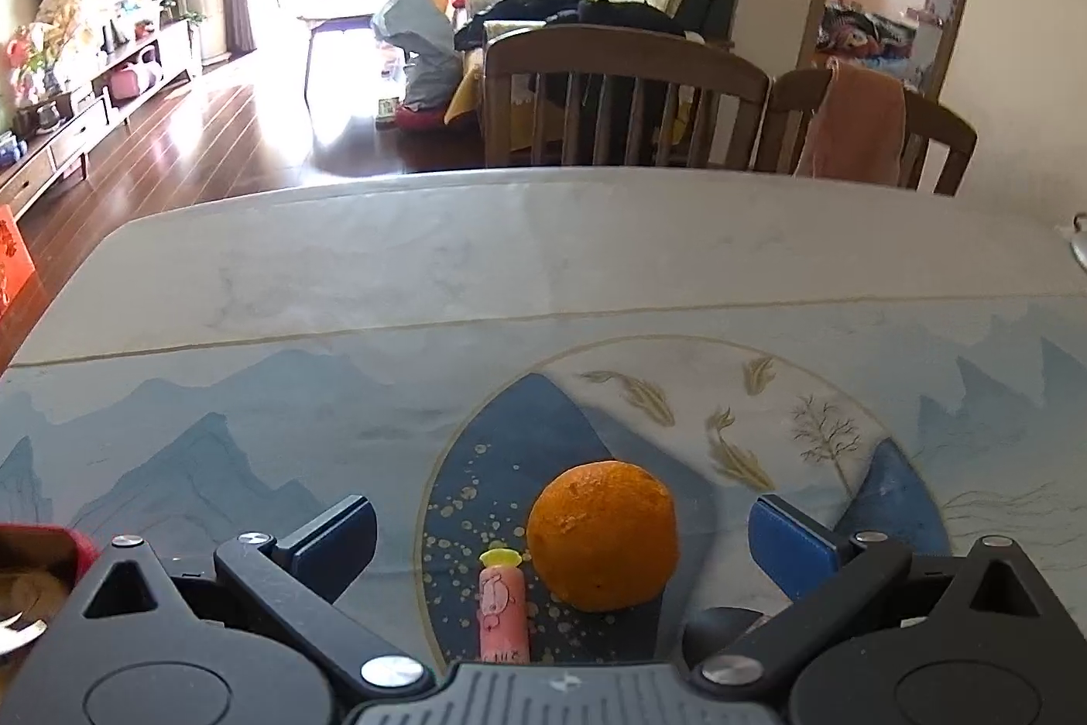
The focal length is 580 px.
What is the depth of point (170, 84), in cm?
301.0
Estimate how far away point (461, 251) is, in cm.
36.3
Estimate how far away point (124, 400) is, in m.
0.250
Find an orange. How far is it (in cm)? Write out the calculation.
Location: (601, 525)
Edges: (528, 546), (676, 527)
Span in pixels = sqrt((676 - 528)**2 + (546 - 527)**2) = 149 px
Real span ~ 4.9 cm
Depth = focal length * real span / span in pixels = 580 * 4.9 / 149 = 19.1 cm
